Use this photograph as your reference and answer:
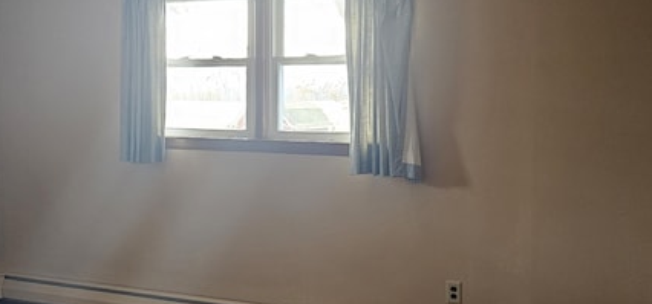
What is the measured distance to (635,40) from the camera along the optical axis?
8.91 feet

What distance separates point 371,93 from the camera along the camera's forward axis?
9.99 ft

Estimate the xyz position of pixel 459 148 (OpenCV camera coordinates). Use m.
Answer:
(0.66, -0.02, 3.02)

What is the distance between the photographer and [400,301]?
10.4 ft

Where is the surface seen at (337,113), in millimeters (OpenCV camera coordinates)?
(61, -209, 3252)

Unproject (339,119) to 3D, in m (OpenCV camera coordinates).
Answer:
(0.07, -0.18, 3.25)

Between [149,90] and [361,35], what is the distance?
1310 millimetres

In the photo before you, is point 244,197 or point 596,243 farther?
point 244,197

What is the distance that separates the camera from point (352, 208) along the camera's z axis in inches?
127

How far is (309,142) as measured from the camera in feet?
10.7

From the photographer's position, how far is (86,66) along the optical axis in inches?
144

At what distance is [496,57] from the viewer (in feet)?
9.57

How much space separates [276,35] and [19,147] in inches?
76.0

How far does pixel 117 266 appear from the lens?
3.70 metres

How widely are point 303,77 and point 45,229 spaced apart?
201 centimetres

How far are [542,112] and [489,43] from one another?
1.36ft

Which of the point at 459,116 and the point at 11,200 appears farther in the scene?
the point at 11,200

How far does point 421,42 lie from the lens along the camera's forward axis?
3.01 meters

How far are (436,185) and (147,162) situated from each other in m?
1.67

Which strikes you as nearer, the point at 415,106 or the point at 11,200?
the point at 415,106

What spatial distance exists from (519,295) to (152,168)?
2.15 m
